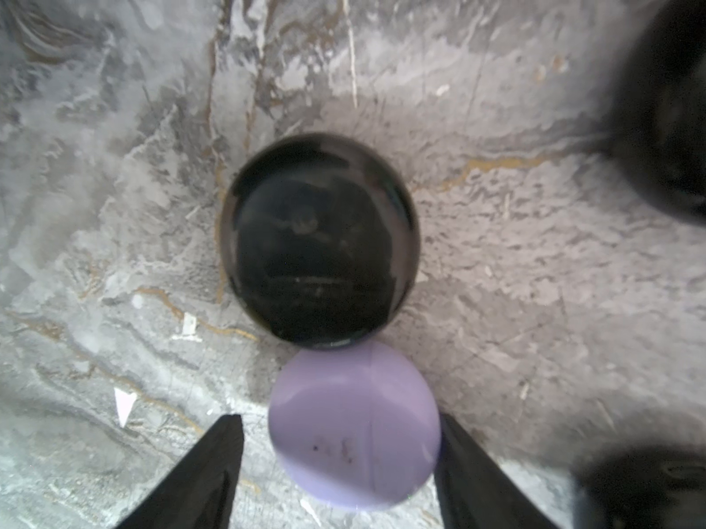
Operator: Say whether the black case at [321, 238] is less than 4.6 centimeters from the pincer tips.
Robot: no
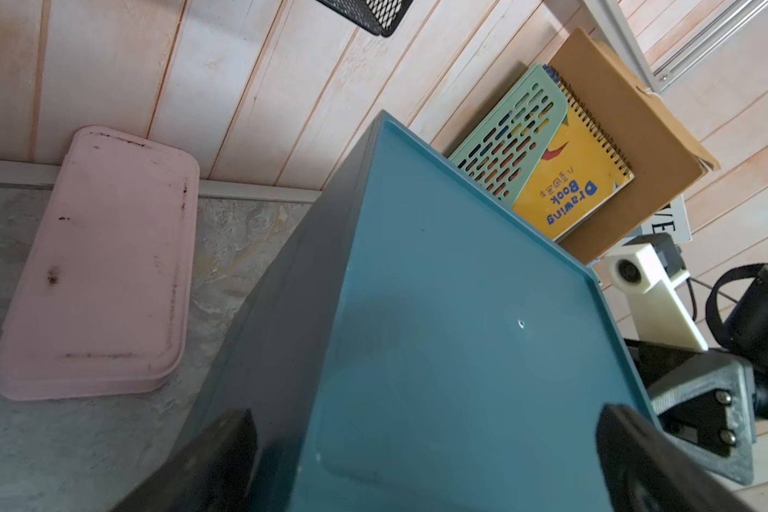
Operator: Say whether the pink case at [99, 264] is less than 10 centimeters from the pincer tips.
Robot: no
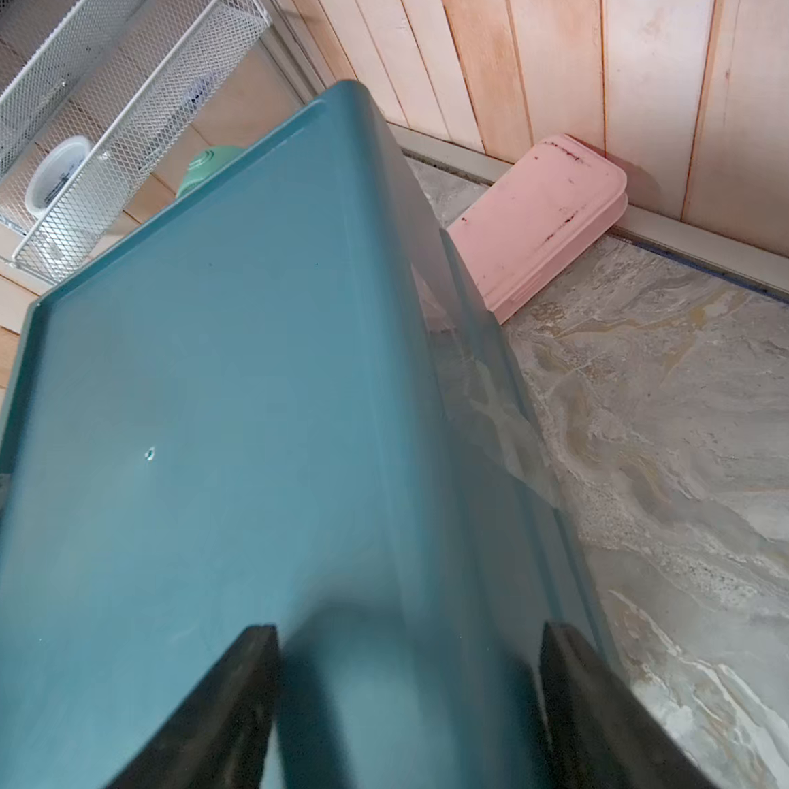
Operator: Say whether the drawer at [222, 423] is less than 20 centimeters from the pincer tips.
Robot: yes
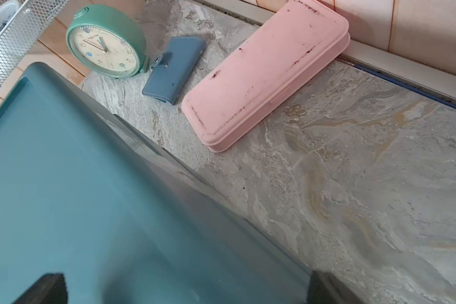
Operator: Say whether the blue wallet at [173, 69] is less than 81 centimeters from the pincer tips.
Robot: yes
